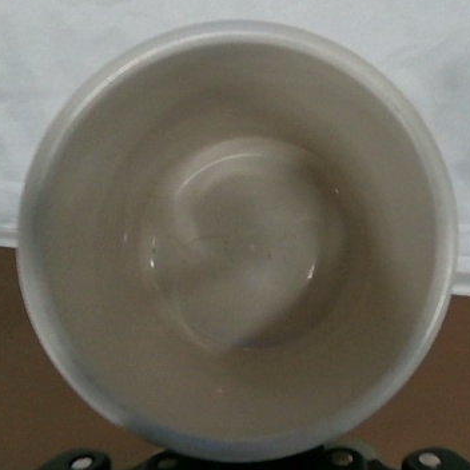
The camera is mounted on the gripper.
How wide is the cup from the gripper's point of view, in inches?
3.6 inches

